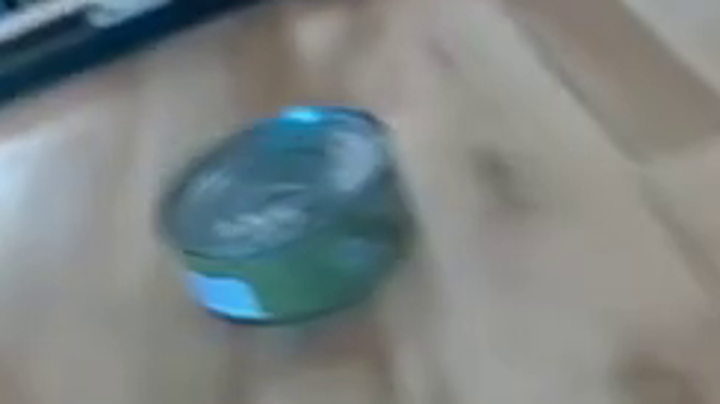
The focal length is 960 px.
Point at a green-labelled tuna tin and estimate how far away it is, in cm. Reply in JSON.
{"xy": [281, 207], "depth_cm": 31.6}
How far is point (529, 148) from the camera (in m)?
0.348
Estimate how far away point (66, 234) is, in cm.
42.8
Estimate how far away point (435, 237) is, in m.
0.327
